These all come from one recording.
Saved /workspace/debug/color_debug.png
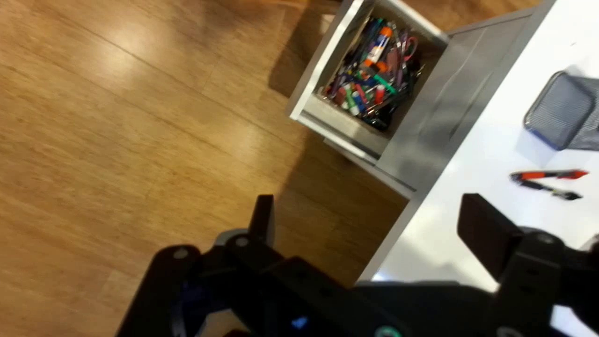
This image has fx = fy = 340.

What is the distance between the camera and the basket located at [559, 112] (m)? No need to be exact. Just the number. 0.52
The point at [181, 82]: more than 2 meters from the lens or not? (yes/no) No
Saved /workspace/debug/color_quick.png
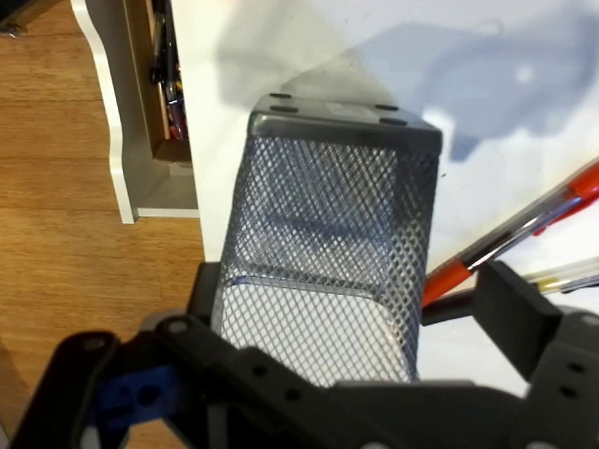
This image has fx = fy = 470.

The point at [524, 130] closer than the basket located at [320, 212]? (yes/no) No
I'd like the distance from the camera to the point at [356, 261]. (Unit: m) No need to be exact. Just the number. 0.18
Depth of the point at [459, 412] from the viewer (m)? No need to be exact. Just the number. 0.09
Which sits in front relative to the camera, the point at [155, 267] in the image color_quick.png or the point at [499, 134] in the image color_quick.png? point at [499, 134] in the image color_quick.png
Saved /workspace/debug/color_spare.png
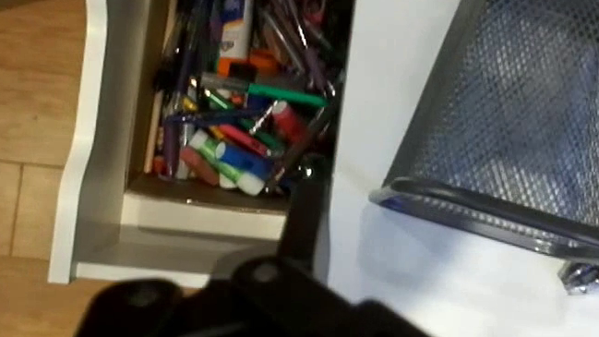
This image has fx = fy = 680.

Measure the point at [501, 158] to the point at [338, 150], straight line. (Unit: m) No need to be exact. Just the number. 0.10
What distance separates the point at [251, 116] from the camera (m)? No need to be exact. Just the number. 0.65
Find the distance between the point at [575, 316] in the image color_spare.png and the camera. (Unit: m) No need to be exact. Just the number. 0.32
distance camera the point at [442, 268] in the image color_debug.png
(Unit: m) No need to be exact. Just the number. 0.57
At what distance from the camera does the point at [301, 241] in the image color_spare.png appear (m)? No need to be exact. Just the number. 0.13
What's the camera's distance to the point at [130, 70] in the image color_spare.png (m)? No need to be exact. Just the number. 0.63
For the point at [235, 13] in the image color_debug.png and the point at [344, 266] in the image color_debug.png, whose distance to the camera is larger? point at [344, 266] in the image color_debug.png
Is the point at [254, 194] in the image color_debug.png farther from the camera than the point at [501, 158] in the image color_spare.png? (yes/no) Yes
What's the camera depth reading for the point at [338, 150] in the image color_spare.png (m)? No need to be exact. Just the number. 0.32
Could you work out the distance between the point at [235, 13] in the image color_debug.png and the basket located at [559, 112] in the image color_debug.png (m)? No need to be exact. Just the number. 0.95
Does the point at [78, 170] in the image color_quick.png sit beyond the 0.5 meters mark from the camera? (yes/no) Yes
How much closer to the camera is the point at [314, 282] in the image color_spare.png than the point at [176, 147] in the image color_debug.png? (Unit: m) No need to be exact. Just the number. 1.07
